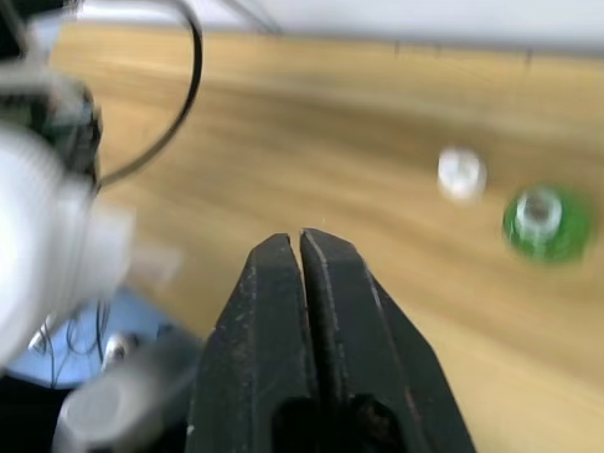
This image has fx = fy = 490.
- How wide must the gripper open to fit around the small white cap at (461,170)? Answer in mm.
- Probably around 31mm.
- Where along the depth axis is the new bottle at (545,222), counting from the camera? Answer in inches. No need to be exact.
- The depth is 11in.
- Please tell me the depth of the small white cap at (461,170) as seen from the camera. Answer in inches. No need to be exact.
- Roughly 13in from the viewpoint.
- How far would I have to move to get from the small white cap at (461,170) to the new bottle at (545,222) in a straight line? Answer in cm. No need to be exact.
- The distance is about 6cm.
